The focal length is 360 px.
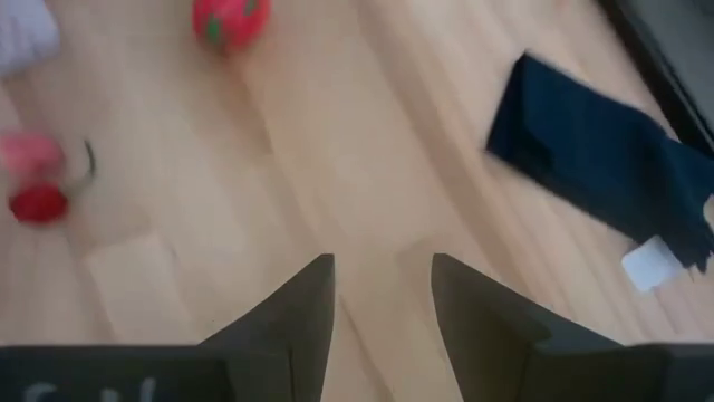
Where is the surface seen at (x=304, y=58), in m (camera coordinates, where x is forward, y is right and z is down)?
(0.294, -0.041, -0.117)

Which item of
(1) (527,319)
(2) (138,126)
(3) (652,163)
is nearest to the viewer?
(1) (527,319)

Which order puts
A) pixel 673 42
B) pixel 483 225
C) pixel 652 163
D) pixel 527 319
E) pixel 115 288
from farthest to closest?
1. pixel 673 42
2. pixel 652 163
3. pixel 483 225
4. pixel 115 288
5. pixel 527 319

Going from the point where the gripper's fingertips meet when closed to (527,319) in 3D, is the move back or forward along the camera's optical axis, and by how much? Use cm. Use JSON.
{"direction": "back", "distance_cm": 4.3}

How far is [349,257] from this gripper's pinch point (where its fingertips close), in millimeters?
155

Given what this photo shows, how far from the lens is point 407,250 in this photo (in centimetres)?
27.4

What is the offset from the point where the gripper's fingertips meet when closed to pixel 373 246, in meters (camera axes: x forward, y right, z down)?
(0.159, 0.003, 0.014)

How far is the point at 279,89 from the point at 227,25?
0.190ft

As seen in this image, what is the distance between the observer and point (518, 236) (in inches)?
11.85

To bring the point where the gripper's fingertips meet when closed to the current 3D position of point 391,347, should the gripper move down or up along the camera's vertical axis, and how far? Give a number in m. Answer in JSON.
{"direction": "down", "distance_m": 0.083}

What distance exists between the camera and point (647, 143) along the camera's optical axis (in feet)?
1.101

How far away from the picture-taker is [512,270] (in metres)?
0.292

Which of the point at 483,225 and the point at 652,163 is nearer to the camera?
the point at 483,225

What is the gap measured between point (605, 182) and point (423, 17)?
0.736ft

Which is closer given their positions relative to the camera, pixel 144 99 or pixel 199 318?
pixel 199 318

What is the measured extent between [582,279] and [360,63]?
0.264 meters

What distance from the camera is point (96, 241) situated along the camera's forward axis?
22.5 centimetres

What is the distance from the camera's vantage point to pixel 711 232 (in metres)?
0.306

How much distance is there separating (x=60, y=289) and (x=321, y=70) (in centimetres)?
23.3

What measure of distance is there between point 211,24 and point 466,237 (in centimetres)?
24.0

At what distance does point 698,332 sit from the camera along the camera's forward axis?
0.322 m

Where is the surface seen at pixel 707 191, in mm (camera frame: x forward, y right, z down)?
(340, 335, -11)

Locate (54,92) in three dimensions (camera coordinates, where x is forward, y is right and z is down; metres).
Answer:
(0.242, -0.202, -0.074)

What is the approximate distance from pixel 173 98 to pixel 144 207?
8.2 centimetres

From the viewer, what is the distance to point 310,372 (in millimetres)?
71

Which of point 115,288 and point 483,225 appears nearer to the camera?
point 115,288

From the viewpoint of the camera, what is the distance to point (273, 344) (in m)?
0.057
